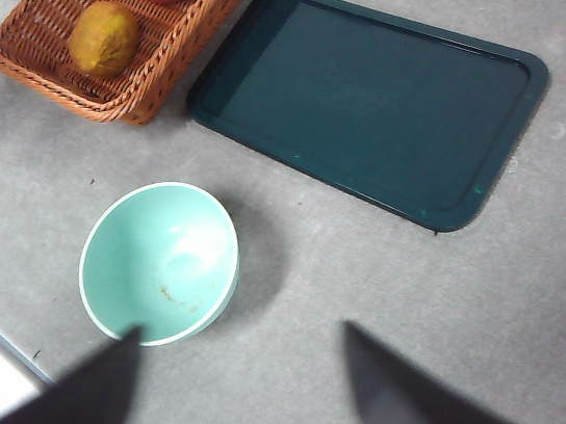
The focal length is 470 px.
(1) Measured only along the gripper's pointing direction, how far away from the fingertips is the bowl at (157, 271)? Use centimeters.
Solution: 24.3 cm
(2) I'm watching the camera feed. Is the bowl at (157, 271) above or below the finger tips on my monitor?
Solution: above
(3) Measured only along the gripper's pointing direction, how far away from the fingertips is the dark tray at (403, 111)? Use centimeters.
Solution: 28.2 cm
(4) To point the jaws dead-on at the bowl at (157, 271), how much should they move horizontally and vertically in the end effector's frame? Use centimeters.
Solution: 7.0 cm left; 10.5 cm down
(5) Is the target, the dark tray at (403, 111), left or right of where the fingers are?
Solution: right
